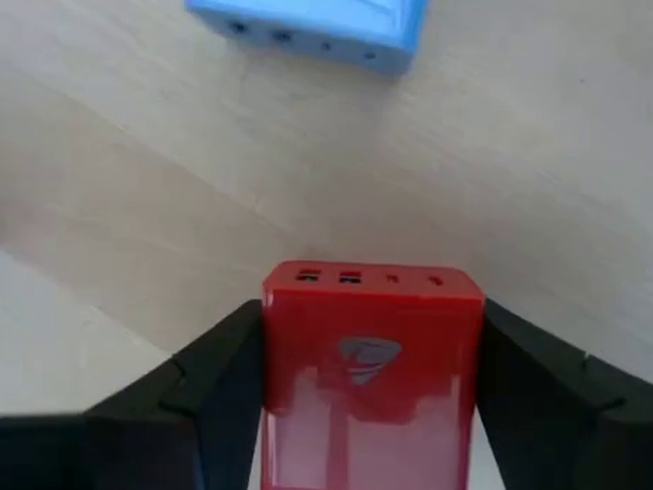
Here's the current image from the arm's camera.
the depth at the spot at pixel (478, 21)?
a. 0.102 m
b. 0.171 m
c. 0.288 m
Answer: a
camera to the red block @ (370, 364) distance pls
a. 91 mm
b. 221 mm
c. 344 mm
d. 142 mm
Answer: a
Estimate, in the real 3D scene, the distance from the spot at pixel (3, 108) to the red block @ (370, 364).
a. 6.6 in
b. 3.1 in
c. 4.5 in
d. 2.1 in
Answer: c
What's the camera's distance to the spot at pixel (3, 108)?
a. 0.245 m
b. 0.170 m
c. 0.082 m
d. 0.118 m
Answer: d
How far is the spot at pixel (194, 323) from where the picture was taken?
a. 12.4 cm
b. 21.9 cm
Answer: a
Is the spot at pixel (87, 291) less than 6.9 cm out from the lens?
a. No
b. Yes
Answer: a
